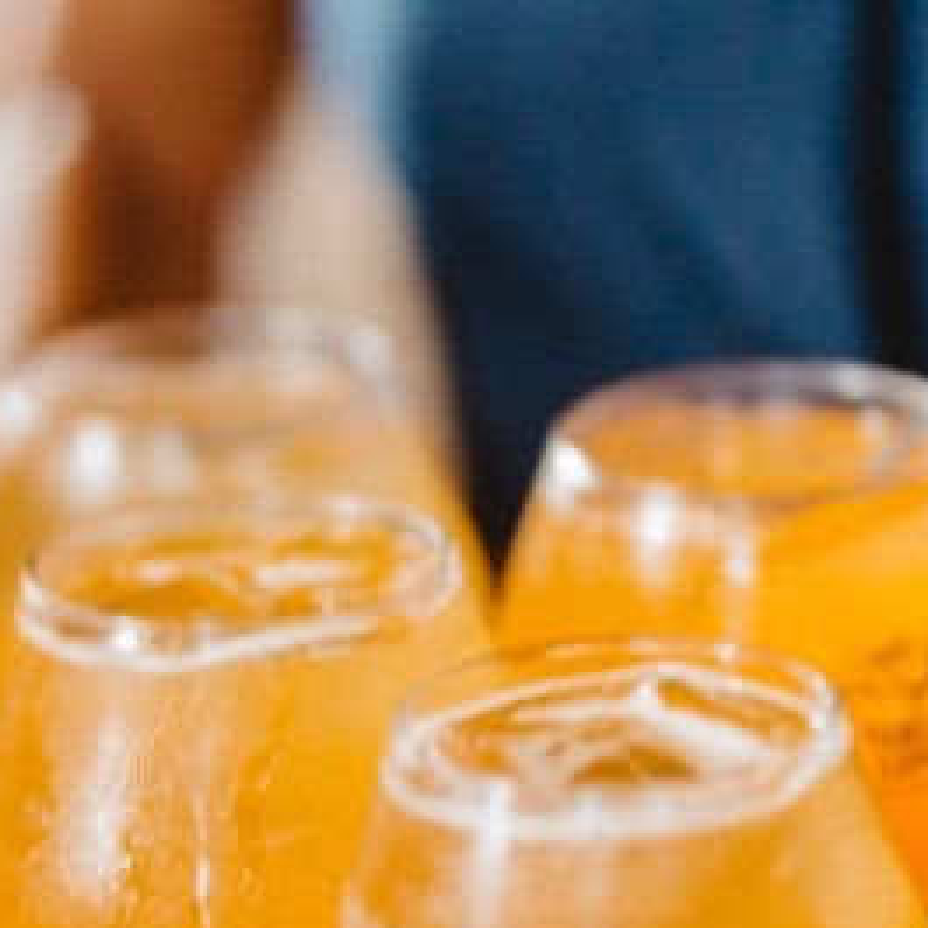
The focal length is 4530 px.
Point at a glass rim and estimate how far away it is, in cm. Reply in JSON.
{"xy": [611, 803], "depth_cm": 61.9}
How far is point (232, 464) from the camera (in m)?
0.880
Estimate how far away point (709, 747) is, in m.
0.646
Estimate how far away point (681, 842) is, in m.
0.617
